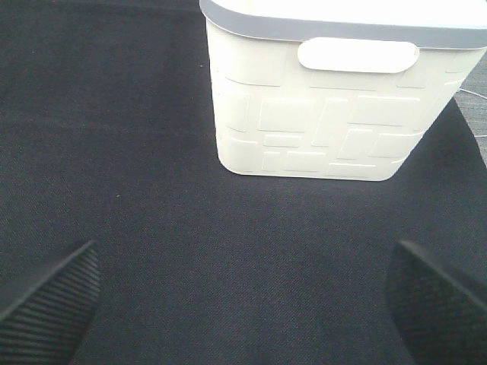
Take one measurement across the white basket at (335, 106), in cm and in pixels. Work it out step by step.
Physical span: about 20.4 cm
Opposite edges: (212, 90), (456, 90)
Span in pixels = 456 - 212 = 244 px
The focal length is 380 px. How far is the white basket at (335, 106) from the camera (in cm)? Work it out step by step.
Depth = focal length * physical span / span in pixels = 380 * 20.4 / 244 = 31.8 cm
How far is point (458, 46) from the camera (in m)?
0.277
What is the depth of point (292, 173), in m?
0.413
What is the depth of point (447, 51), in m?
0.283
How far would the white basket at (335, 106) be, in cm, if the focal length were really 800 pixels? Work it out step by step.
Depth = focal length * physical span / span in pixels = 800 * 20.4 / 244 = 66.9 cm
